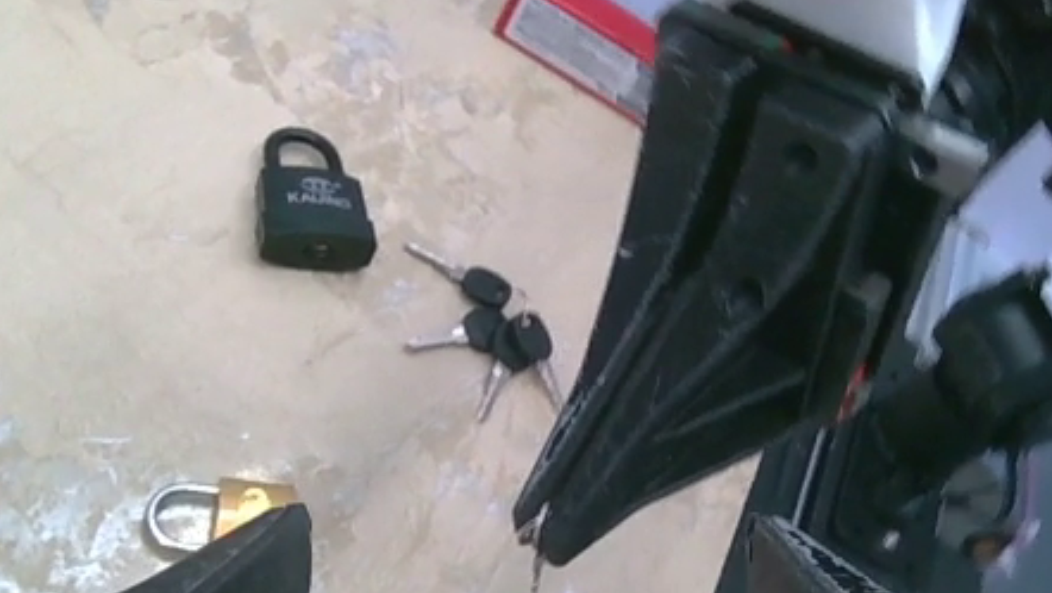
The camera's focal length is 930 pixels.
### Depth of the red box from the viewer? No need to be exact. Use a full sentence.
Looking through the camera, the red box is about 63 centimetres away.

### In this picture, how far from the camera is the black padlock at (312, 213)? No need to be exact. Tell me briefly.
The black padlock at (312, 213) sits 46 centimetres from the camera.

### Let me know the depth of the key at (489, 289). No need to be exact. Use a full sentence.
In camera coordinates, the key at (489, 289) has a depth of 51 centimetres.

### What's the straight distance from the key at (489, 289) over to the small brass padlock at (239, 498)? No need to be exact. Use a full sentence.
The segment joining the key at (489, 289) and the small brass padlock at (239, 498) has a length of 19 centimetres.

